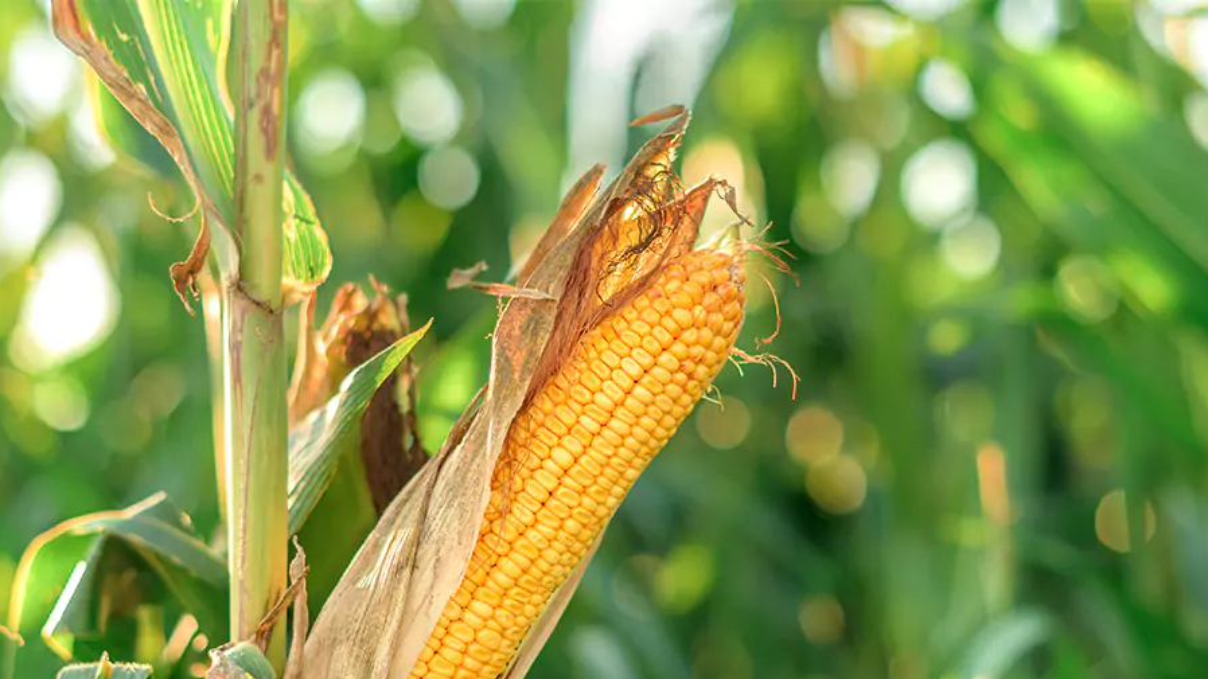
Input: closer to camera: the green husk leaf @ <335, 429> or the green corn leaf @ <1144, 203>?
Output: the green husk leaf
